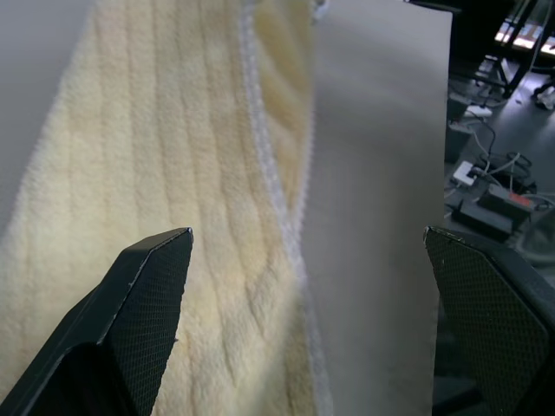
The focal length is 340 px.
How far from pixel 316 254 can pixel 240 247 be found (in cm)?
3.9

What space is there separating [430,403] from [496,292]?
0.088m

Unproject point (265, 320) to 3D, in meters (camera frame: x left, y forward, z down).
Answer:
(0.005, 0.137, 0.044)

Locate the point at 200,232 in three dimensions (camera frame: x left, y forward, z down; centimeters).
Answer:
(3.7, 16.2, 1.0)

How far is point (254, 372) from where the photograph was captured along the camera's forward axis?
12.5 centimetres

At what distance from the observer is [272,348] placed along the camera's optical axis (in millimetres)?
133

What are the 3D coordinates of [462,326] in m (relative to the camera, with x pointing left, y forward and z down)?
(-0.044, 0.082, 0.028)

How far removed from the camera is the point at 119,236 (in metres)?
0.153

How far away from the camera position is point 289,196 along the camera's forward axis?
7.60 inches

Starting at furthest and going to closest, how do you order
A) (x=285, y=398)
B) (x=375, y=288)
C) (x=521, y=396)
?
(x=375, y=288), (x=285, y=398), (x=521, y=396)

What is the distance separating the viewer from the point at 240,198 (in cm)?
18.2

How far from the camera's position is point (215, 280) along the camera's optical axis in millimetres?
144

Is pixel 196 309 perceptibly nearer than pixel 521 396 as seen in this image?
No

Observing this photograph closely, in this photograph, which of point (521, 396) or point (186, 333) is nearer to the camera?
point (521, 396)

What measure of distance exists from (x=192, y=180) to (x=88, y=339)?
0.135 m

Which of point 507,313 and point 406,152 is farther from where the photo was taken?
point 406,152

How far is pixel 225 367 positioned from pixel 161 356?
2.04 inches

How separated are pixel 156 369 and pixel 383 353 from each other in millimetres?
102

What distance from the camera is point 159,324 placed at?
0.076 meters

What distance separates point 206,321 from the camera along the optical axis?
131mm

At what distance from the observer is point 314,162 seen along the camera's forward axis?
225 millimetres

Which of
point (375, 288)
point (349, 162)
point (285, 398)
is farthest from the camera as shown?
point (349, 162)

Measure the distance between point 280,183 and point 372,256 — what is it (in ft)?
0.214
